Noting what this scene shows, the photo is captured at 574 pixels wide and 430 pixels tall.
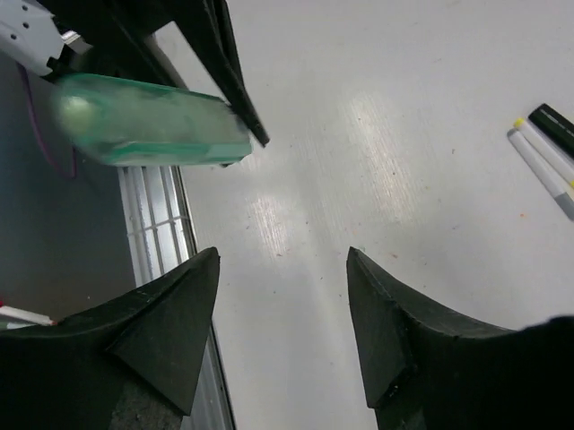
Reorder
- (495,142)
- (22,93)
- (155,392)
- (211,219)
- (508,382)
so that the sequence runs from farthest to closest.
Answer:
(22,93)
(211,219)
(495,142)
(155,392)
(508,382)

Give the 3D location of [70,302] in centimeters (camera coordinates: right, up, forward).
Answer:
(-33.2, -13.3, 51.9)

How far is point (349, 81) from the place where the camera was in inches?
19.00

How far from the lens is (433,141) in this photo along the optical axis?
0.441 meters

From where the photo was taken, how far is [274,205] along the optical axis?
0.475m

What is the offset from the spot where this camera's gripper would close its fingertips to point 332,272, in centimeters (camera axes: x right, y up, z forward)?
(5.4, -5.6, 29.2)

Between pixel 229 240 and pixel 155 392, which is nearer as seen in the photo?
pixel 155 392

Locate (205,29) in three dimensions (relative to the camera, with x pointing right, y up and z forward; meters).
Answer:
(-0.031, 0.066, 0.125)

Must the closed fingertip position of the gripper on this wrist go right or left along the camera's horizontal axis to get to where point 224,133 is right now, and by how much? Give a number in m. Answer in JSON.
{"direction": "left", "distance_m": 0.020}

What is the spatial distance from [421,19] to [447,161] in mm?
205

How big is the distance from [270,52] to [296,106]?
0.326 ft

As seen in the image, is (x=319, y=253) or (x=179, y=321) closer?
(x=179, y=321)

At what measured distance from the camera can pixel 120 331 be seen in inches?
2.72

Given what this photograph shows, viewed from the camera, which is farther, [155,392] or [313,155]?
[313,155]

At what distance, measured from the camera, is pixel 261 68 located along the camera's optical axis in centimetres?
51.9

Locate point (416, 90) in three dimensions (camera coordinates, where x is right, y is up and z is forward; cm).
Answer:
(16.1, 16.1, 45.8)

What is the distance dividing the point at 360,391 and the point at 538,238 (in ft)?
0.881

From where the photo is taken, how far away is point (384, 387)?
8.7 cm

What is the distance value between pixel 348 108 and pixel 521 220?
25.2 cm

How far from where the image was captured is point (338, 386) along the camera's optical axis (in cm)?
41.6

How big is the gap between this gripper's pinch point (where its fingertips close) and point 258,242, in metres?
0.325

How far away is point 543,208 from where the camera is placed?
0.399 m

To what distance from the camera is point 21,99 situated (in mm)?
614

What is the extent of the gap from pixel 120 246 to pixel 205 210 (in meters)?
0.143

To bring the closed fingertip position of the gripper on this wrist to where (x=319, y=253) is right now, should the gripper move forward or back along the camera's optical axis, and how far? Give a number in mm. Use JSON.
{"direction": "forward", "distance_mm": 300}

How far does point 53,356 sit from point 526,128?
48.8cm

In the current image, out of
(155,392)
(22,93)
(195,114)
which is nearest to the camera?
(155,392)
